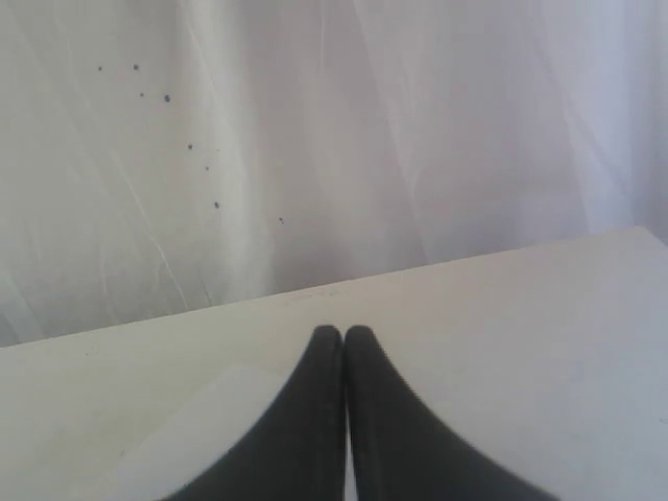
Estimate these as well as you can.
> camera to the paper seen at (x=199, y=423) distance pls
58.5 cm
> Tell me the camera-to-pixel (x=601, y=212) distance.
78.3 cm
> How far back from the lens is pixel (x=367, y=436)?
7.4 cm
